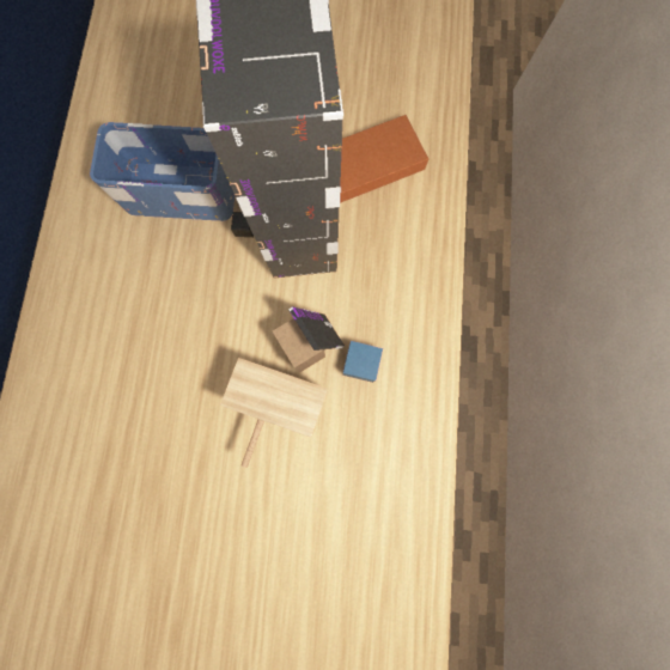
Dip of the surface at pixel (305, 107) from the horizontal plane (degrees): 0
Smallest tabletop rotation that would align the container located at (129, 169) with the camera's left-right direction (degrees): 4
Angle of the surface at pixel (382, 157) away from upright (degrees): 90
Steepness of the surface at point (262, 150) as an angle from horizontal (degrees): 90
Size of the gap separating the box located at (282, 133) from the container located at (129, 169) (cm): 4
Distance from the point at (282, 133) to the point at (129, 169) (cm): 34
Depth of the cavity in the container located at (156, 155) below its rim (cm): 7
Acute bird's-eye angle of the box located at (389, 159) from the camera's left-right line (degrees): 23
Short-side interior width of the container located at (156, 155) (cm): 6
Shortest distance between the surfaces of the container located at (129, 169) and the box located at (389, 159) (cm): 9
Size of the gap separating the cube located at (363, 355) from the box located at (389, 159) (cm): 17
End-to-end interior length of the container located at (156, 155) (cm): 12
